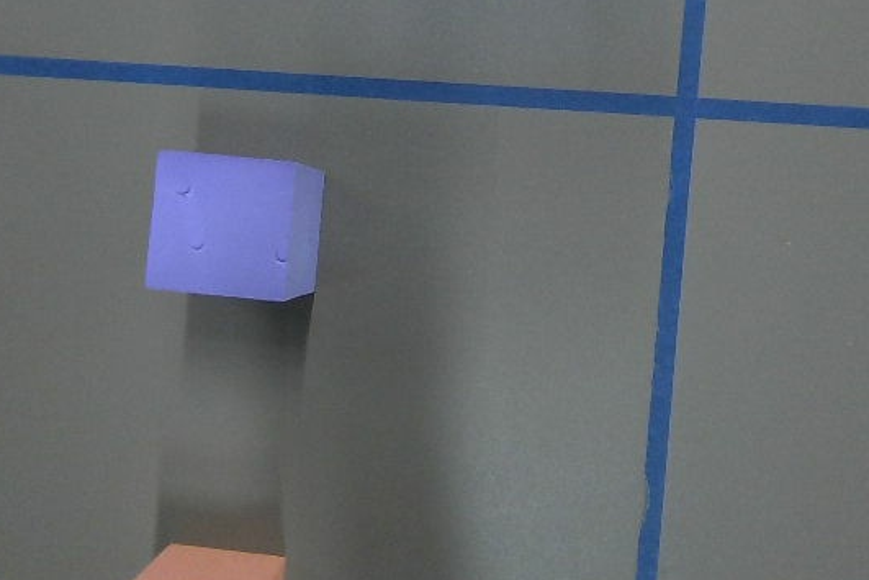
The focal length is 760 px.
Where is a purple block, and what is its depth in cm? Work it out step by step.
Pixel: (236, 222)
Edges: (229, 295), (242, 158)
Size in pixels = √((242 − 229)² + (295 − 158)²) = 138 px
Real size ≈ 5.9 cm
Depth = focal length × real size / size in pixels = 760 × 5.9 / 138 = 32.5 cm
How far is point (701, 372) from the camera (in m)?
0.37
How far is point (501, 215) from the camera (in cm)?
37.4
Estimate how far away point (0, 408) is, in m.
0.39
